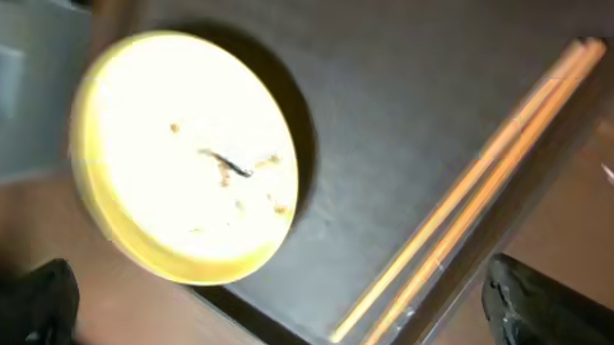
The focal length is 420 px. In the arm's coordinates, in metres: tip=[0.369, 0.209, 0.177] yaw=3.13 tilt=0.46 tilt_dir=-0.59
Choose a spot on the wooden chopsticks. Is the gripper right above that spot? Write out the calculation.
Wooden chopsticks: pixel (483, 192)
Going straight down, the gripper lands at: (384, 150)
Error right in the image ≈ 0.058 m
Error up in the image ≈ -0.020 m
Image right, in the arm's axes = (cos(yaw), sin(yaw)) = (cos(3.13), sin(3.13)) = (-1.000, 0.012)
Image up, in the arm's axes = (-sin(yaw), cos(yaw)) = (-0.012, -1.000)
Move = error right × image right + error up × image up = 0.058 × (-1.000, 0.012) + (-0.020) × (-0.012, -1.000) = (-0.058, 0.021) m
New position = tip + move = (0.369, 0.209) + (-0.058, 0.021) = (0.311, 0.230) m
Distance to move = √((-0.058)² + 0.021²) = 0.062 m
Lined up (within 0.02 m)? 0.062 ≥ 0.02, so no
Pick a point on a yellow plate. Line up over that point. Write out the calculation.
Yellow plate: pixel (186, 157)
Going straight down, the gripper lands at: (384, 150)
Error right in the image ≈ -0.146 m
Error up in the image ≈ -0.017 m
Image right, in the arm's axes = (cos(yaw), sin(yaw)) = (cos(3.13), sin(3.13)) = (-1.000, 0.012)
Image up, in the arm's axes = (-sin(yaw), cos(yaw)) = (-0.012, -1.000)
Move = error right × image right + error up × image up = -0.146 × (-1.000, 0.012) + (-0.017) × (-0.012, -1.000) = (0.146, 0.015) m
New position = tip + move = (0.369, 0.209) + (0.146, 0.015) = (0.515, 0.224) m
Distance to move = √(0.146² + 0.015²) = 0.147 m
Lined up before the move (within 0.02 m)? 0.147 ≥ 0.02, so no
